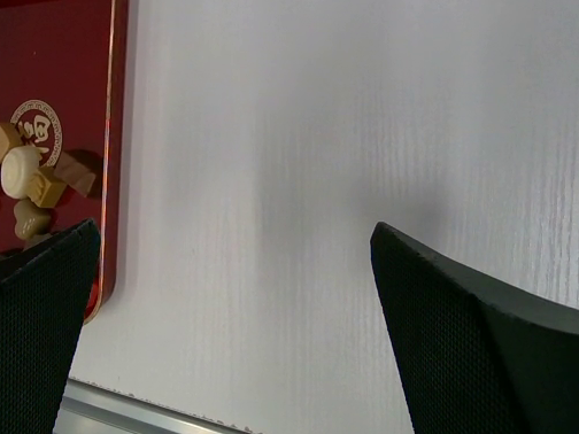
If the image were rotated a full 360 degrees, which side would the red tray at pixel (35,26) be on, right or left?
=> Left
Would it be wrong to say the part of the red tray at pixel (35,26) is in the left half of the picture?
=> No
